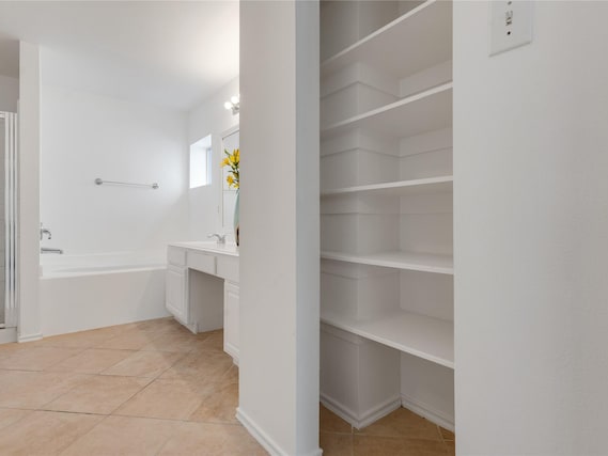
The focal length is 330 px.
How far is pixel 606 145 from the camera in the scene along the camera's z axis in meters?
0.63

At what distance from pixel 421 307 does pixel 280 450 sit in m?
0.86

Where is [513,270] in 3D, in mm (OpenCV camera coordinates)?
(486, 99, 750)

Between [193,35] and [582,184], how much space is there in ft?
8.97

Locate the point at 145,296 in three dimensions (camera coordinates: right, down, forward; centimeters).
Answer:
(-150, 65, 322)

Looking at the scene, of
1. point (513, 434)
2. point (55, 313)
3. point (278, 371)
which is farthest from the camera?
point (55, 313)

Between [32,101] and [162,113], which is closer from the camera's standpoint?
[32,101]

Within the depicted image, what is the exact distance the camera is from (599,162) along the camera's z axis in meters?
0.64

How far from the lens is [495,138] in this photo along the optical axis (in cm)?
78

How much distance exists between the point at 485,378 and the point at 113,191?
13.5ft

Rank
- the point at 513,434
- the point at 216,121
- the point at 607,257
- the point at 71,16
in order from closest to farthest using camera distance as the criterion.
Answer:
the point at 607,257 → the point at 513,434 → the point at 71,16 → the point at 216,121

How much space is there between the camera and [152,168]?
13.5ft

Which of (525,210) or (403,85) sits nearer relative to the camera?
(525,210)

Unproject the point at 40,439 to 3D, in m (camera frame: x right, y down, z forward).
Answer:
(-1.14, 0.91, 1.48)

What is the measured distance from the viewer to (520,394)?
0.74 meters

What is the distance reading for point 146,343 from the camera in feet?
8.57

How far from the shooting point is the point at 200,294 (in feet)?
9.21

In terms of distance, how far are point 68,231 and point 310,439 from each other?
3.54m

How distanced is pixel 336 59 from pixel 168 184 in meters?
3.32

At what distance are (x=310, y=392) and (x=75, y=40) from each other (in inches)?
122

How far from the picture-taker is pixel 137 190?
4022mm

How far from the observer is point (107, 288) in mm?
3032
